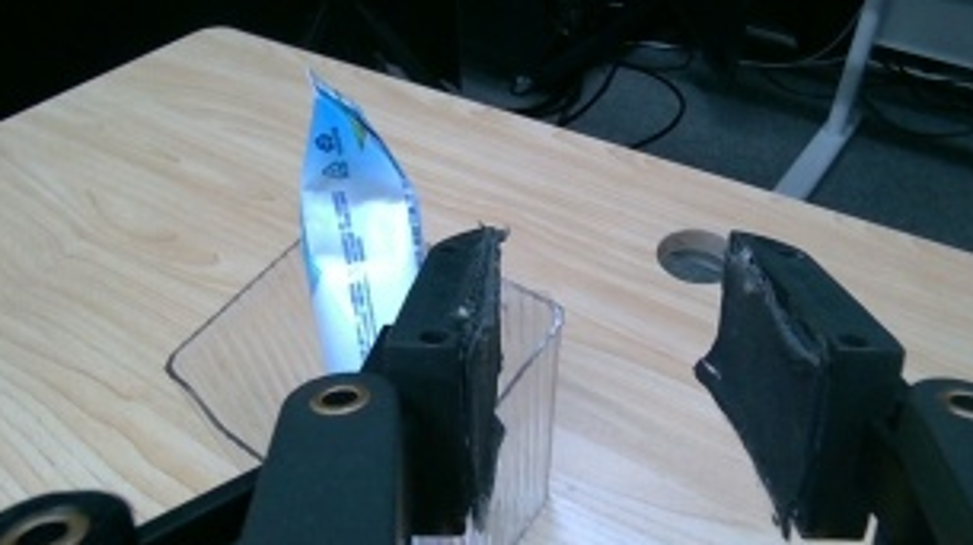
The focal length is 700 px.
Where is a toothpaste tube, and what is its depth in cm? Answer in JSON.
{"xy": [358, 205], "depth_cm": 24.6}
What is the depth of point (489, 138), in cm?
52.5
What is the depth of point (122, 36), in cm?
111.7
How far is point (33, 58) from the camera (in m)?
0.991
